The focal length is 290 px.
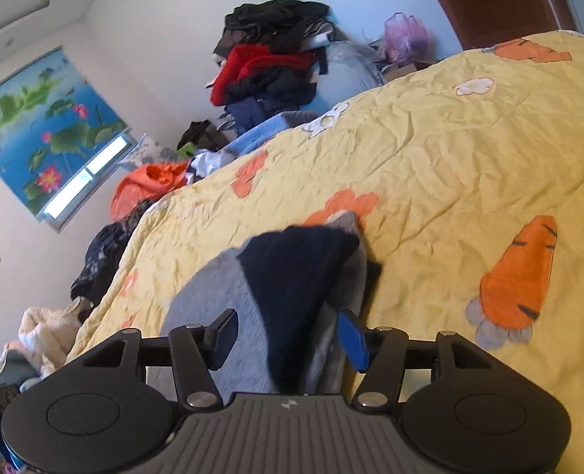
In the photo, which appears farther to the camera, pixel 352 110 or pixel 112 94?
pixel 112 94

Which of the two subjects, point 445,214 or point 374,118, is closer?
point 445,214

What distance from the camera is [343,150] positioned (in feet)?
1.32

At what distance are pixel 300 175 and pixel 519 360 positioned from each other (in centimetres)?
38.0

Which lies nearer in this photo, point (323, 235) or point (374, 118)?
point (323, 235)

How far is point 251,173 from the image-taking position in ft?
1.78

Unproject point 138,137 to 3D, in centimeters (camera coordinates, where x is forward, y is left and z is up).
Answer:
(237.0, 145.3, 95.9)

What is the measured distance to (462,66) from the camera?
359mm

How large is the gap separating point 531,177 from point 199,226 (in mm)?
532

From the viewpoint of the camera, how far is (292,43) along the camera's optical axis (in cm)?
145.3

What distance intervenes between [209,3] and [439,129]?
7.960ft

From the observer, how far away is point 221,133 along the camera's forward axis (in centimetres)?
258.5

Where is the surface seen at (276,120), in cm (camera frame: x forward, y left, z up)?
(81.4, 4.6, 34.7)

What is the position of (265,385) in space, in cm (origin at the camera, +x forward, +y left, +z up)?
(15.2, 1.5, -8.5)

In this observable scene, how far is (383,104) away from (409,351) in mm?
442

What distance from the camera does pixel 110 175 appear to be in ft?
6.91

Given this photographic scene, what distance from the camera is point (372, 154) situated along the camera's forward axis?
0.35m

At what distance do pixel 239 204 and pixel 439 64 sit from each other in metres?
0.46

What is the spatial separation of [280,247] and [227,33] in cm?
188.6

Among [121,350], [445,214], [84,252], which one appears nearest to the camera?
[121,350]

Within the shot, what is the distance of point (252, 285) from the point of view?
234 millimetres

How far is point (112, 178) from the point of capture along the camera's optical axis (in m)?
2.12

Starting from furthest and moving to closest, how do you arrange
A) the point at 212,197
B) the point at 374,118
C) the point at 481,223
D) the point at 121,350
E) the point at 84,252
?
the point at 84,252
the point at 212,197
the point at 374,118
the point at 481,223
the point at 121,350
